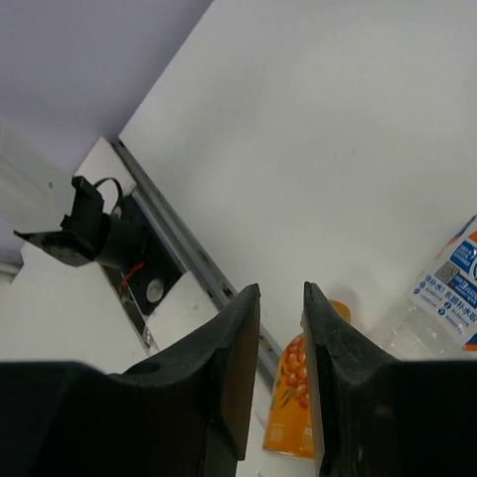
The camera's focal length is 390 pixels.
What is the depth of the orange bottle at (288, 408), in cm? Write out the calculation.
Real size ≈ 7.4 cm
Edge pixels: (288, 345), (288, 454)
Apparent size = 454 - 345 = 109 px
Depth = focal length · real size / apparent size = 390 · 7.4 / 109 = 26.5 cm
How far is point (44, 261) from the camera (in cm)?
67.7
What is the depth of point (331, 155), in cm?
40.2
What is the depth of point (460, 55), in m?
0.355
